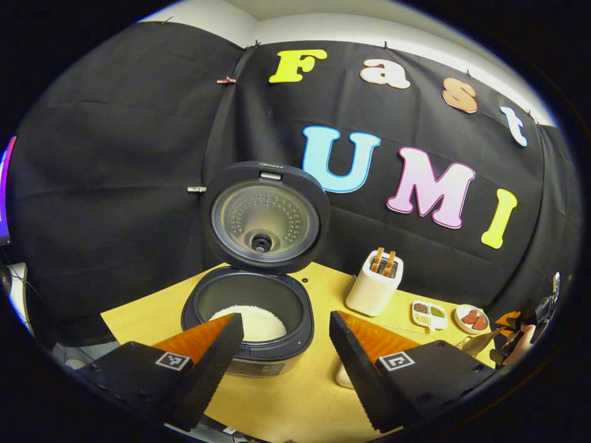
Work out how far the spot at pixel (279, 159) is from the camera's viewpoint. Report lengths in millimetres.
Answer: About 859 mm
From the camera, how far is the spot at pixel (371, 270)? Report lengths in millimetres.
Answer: About 531 mm
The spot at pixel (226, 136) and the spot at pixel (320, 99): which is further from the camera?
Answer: The spot at pixel (226, 136)
